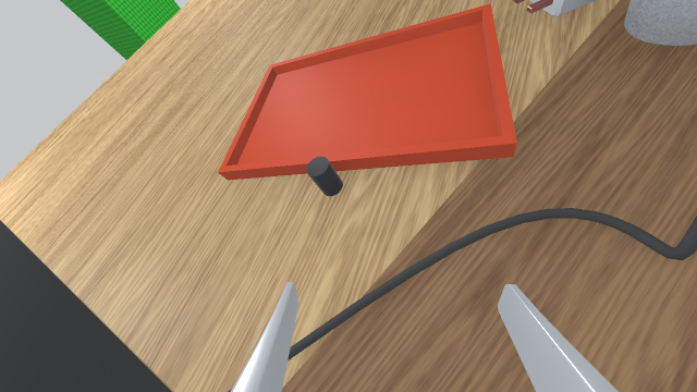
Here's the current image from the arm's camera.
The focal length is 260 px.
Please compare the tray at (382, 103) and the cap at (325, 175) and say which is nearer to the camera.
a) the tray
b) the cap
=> b)
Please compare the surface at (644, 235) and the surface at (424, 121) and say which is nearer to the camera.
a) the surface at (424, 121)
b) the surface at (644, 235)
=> b)
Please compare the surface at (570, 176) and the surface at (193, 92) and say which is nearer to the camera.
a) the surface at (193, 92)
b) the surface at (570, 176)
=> b)
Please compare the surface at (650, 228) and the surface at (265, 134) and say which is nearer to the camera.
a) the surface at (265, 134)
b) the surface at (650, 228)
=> b)
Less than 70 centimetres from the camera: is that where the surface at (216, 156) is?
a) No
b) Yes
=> b)
